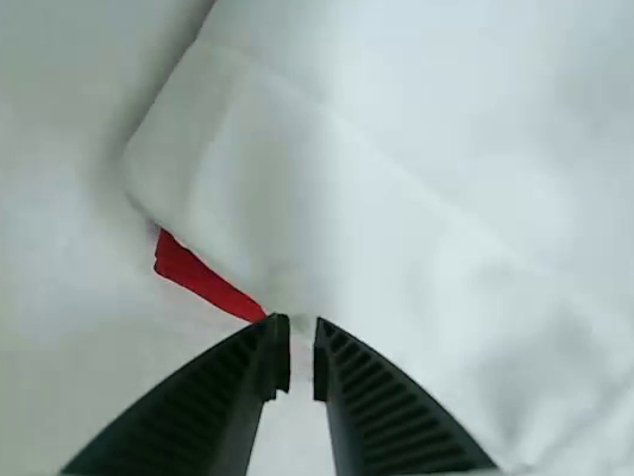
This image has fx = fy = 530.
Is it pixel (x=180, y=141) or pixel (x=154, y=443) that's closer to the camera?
Pixel (x=154, y=443)
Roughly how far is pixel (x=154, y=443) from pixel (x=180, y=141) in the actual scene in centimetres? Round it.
9 cm
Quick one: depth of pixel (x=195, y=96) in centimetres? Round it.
15 cm
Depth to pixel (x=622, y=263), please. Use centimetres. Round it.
18 cm
